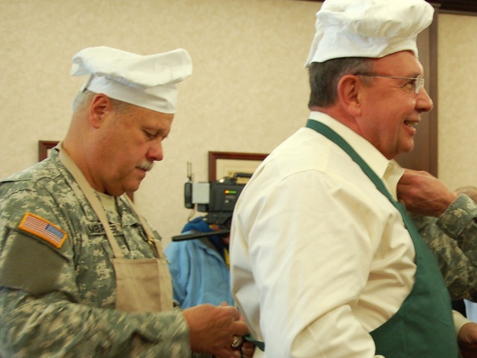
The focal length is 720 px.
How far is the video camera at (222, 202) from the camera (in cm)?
384.6
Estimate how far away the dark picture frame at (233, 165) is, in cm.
445.7
